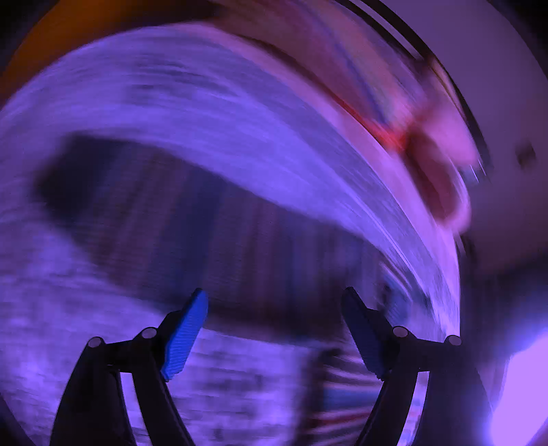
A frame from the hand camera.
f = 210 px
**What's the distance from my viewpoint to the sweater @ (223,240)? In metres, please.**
About 0.213 meters.

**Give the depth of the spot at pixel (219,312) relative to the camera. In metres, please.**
About 0.187 meters.

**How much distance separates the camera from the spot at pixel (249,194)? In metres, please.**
About 0.252 meters.

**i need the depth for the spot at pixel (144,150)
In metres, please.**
About 0.190 meters.

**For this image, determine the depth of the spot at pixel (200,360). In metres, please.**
About 0.160 meters.

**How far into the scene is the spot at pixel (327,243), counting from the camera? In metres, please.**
About 0.301 meters.

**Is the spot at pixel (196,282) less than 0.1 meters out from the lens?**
No.

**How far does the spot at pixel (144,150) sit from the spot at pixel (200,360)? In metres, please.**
About 0.225 meters.

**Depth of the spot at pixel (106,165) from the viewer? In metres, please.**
About 0.161 meters.

